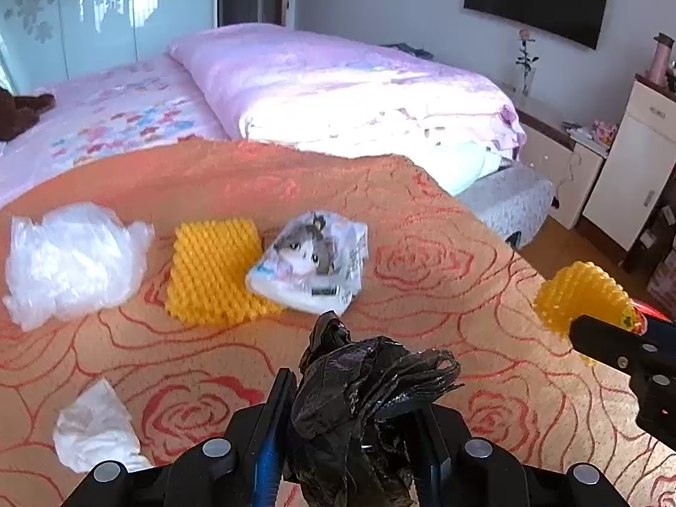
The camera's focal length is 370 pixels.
**Question:** Is an orange rose-patterned cloth visible?
**Answer:** yep

**Question:** Give the pixel coordinates of a crumpled black plastic bag.
**Answer:** (361, 417)

**Question:** Find a white crumpled tissue. Give the pixel, then the depth in centimetres.
**Answer:** (96, 430), 12.4 cm

**Question:** At which pixel can you see a cartoon-printed wrapper, and how far away, in centimetres?
**Answer:** (312, 263), 20.8 cm

